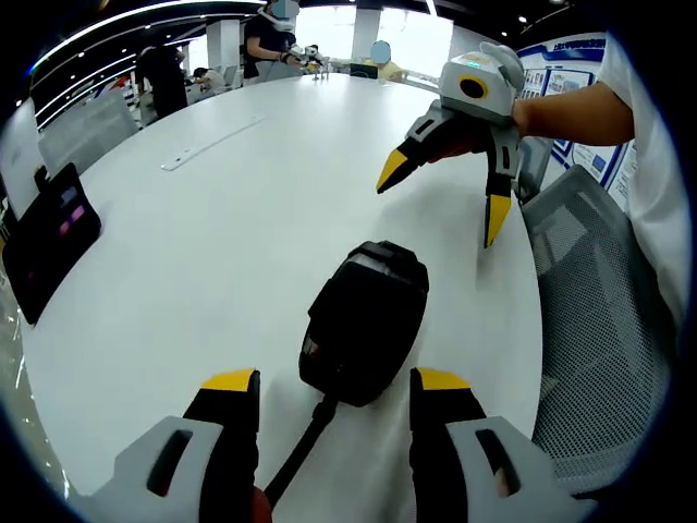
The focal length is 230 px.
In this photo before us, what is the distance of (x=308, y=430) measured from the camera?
0.12 m

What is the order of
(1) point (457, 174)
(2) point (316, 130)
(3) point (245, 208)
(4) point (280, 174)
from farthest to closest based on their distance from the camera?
(2) point (316, 130) → (1) point (457, 174) → (4) point (280, 174) → (3) point (245, 208)

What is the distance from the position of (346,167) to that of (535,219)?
34.8cm

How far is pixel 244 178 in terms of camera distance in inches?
11.46

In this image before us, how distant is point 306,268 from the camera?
0.21m

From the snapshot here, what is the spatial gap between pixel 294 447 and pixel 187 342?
0.12m

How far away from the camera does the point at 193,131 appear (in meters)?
0.44

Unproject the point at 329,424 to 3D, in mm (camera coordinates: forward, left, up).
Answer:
(126, 9, -105)

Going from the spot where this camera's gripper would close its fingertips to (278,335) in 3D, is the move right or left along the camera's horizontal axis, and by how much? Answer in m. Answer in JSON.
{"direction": "left", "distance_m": 0.054}

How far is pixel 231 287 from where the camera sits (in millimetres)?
187

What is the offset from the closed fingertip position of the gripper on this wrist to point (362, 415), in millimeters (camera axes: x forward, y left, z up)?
(17, -9, -43)

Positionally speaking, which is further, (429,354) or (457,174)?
(457,174)

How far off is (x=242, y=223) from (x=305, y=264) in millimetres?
91

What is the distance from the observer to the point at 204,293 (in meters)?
0.18

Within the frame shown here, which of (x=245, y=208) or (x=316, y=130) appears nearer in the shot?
(x=245, y=208)

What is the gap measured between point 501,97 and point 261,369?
300 millimetres

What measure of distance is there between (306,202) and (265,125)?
0.33 m

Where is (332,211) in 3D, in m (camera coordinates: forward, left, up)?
(0.258, 0.012, 0.060)

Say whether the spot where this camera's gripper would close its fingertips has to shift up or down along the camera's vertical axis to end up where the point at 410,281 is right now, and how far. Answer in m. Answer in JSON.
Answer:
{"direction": "up", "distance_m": 0.051}

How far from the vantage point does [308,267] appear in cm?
21.0

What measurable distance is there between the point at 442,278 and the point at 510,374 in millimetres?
121

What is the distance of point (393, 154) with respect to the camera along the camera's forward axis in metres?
0.22

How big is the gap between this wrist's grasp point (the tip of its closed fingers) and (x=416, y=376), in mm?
38

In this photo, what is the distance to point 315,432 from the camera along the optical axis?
0.12 m

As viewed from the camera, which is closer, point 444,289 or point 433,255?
point 444,289

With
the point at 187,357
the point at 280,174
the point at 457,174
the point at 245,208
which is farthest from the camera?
the point at 457,174

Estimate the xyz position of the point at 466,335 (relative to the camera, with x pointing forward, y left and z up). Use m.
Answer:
(0.178, -0.110, -0.062)
